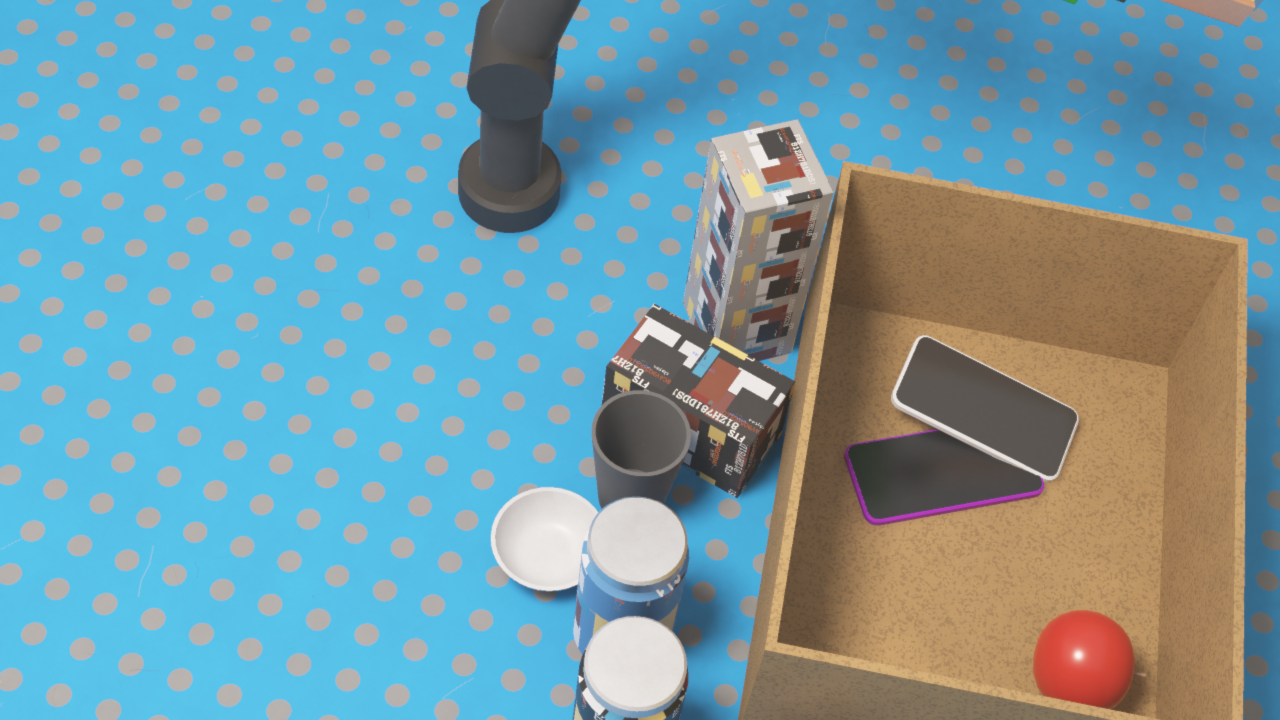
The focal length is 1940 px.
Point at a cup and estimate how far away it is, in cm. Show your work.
Position in the image: (638, 446)
Edges: (593, 451), (689, 443)
Size in pixels = √((689 − 593)² + (451 − 443)²) = 96 px
True size ≈ 7.3 cm
Distance = focal length × true size / size in pixels = 1940 × 7.3 / 96 = 147.5 cm
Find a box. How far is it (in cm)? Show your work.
Position in the image: (707, 393)
Edges: (616, 354), (773, 444)
Size in pixels = √((773 − 616)² + (444 − 354)²) = 181 px
True size ≈ 13.6 cm
Distance = focal length × true size / size in pixels = 1940 × 13.6 / 181 = 145.8 cm
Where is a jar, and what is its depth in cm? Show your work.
Position in the image: (630, 566)
Edges: (579, 571), (683, 584)
Size in pixels = √((683 − 579)² + (584 − 571)²) = 105 px
True size ≈ 6.9 cm
Distance = focal length × true size / size in pixels = 1940 × 6.9 / 105 = 127.5 cm
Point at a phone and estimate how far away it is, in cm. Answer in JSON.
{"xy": [931, 477], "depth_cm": 146.8}
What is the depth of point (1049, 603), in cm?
142.7
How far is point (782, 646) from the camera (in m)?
1.21
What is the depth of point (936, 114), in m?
1.68
